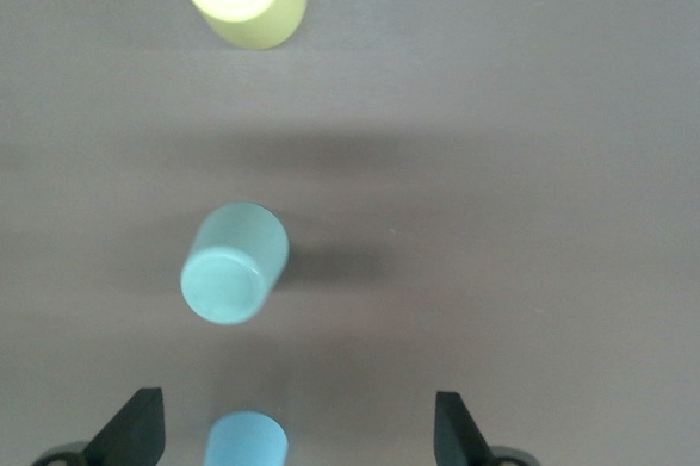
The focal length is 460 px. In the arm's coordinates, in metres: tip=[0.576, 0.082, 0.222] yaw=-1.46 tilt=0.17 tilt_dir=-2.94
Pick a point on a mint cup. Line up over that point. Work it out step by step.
Mint cup: pixel (234, 265)
Where the gripper would land: (314, 229)
Offset right in the picture ≈ -0.050 m
Offset up in the picture ≈ 0.001 m
Picture right, in the arm's axes = (cos(yaw), sin(yaw)) = (cos(-1.46), sin(-1.46)) = (0.111, -0.994)
Picture up, in the arm's axes = (-sin(yaw), cos(yaw)) = (0.994, 0.111)
Move = offset right * picture right + offset up * picture up = -0.050 * (0.111, -0.994) + 0.001 * (0.994, 0.111) = (-0.005, 0.050) m
Goal = tip + move = (0.576, 0.082) + (-0.005, 0.050) = (0.571, 0.132) m
Length of the move = sqrt((-0.005)^2 + 0.050^2) = 0.050 m
Lined up before the move (within 0.02 m)? 0.050 >= 0.02, so no
